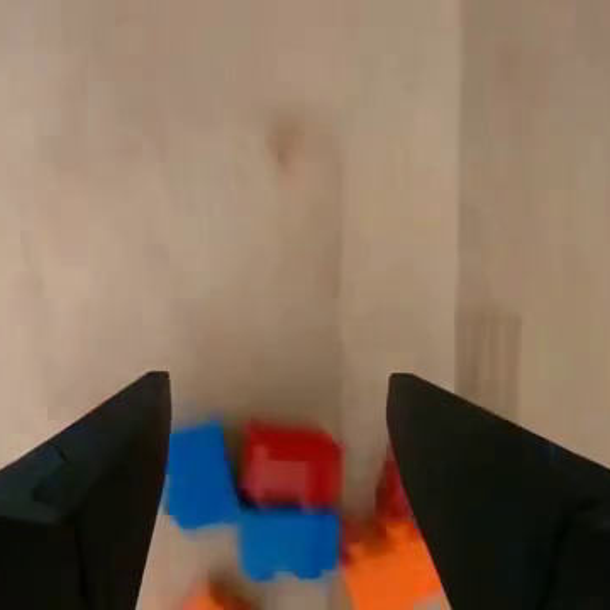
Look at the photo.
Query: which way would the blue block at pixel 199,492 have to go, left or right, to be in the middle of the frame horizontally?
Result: right
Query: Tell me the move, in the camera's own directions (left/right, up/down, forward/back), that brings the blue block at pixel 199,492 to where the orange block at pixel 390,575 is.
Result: 7.2 cm right, 3.6 cm down and 1.1 cm forward
